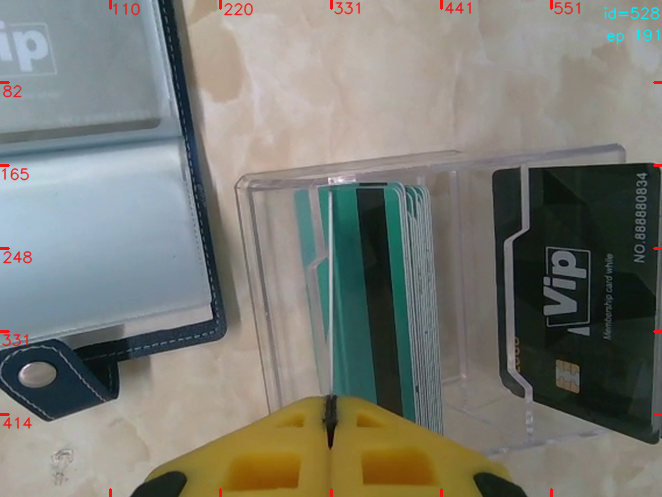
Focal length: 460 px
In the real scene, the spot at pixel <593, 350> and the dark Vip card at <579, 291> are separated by 2 cm, point to point.
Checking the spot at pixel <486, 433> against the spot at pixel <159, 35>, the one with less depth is the spot at pixel <159, 35>.
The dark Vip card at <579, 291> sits 15 cm from the camera.
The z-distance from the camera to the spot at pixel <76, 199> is 15 cm.
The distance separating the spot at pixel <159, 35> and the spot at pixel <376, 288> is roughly 11 cm.
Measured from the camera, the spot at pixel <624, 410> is 15 cm away.
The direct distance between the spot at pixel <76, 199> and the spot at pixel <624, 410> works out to 19 cm.
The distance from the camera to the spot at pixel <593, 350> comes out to 15 cm.
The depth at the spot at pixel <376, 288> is 14 cm.
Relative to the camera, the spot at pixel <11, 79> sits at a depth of 14 cm.
